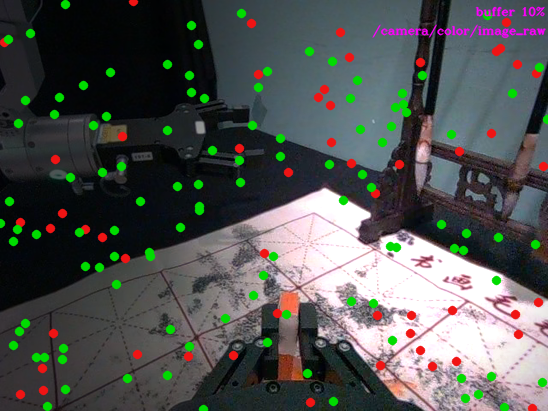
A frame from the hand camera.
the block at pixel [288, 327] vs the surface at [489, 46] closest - The block at pixel [288, 327].
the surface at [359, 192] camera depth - 47 centimetres.
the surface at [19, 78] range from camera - 25 centimetres.
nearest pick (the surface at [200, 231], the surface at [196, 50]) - The surface at [200, 231].
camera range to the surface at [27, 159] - 28 centimetres.
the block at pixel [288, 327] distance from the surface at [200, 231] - 28 centimetres.
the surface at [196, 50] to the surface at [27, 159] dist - 66 centimetres.
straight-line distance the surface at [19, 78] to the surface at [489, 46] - 44 centimetres.
